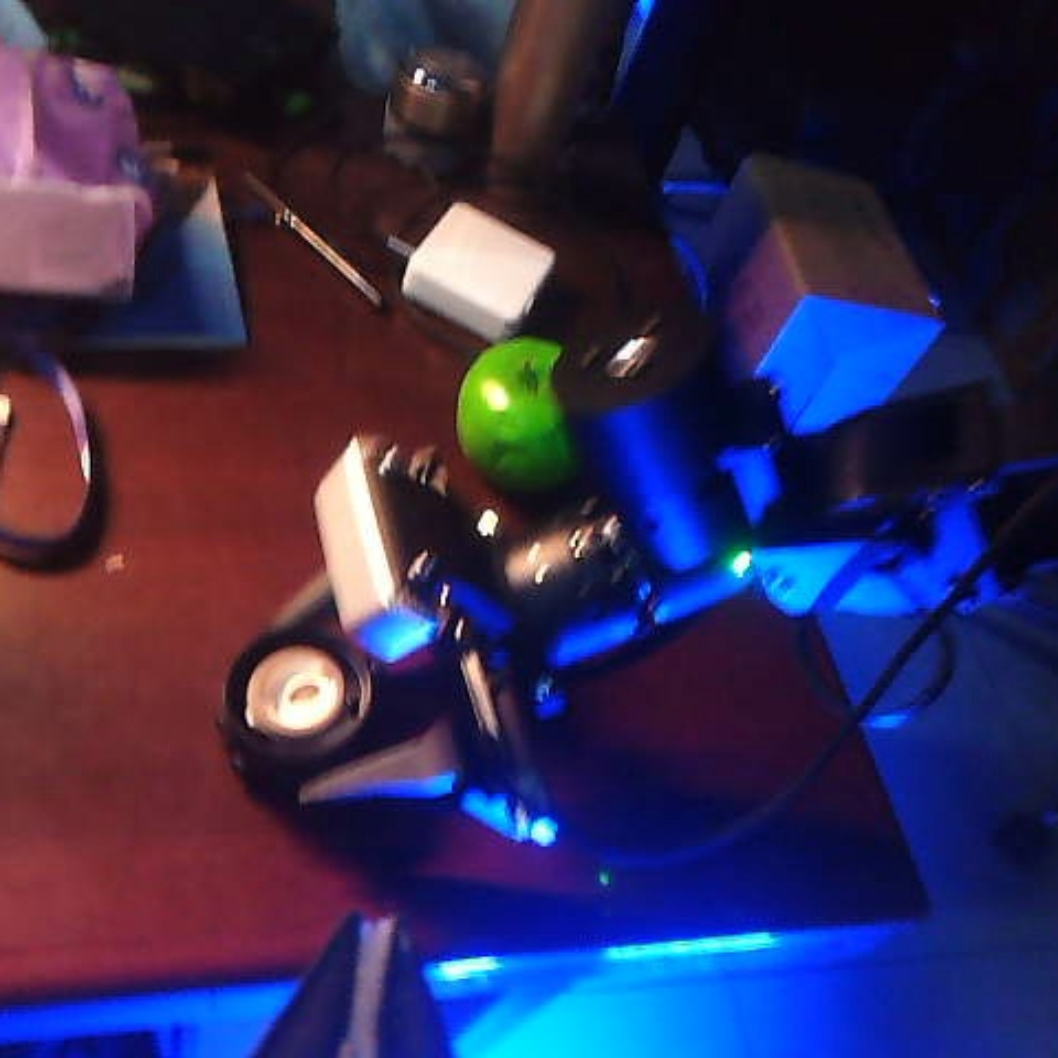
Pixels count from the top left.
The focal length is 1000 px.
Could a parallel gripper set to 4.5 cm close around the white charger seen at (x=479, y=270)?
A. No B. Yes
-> A
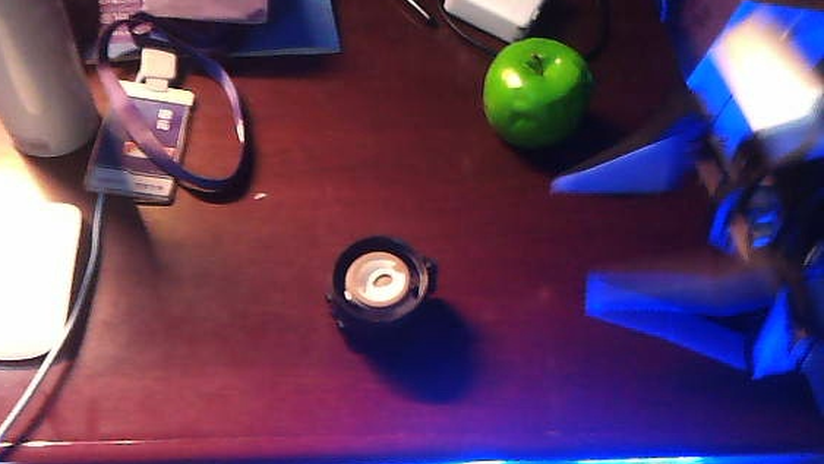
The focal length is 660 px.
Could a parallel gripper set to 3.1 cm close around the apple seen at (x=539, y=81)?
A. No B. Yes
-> A
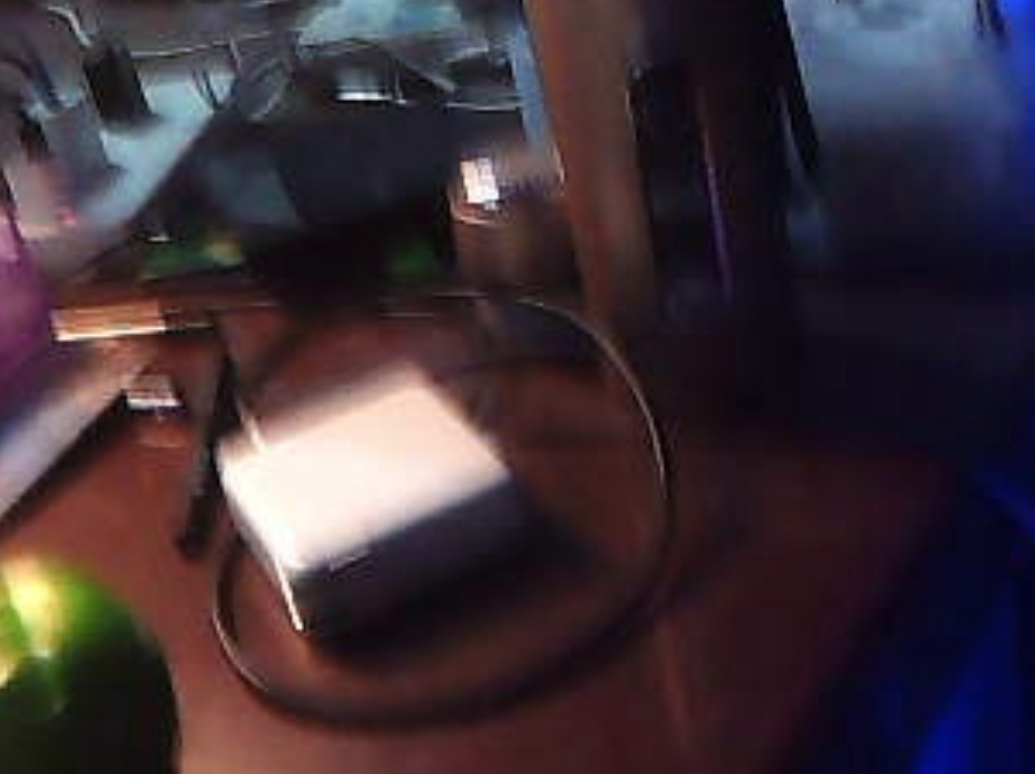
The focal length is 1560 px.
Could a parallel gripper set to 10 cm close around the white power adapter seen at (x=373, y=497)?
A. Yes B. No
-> A
